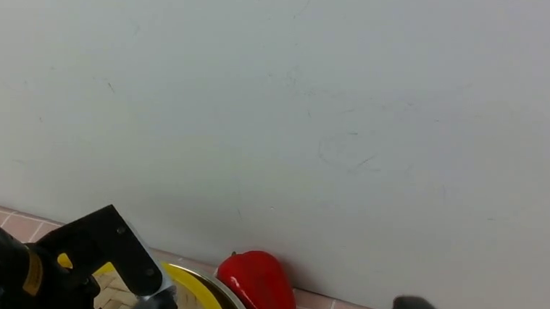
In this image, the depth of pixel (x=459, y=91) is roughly 20.8 in.
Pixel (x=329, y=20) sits 20.7 in from the camera.
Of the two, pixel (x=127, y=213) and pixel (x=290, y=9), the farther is pixel (x=127, y=213).
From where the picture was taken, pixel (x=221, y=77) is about 23.5 in away.
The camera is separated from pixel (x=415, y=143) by 22.6 in.
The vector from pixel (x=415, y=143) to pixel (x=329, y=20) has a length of 5.3 in.
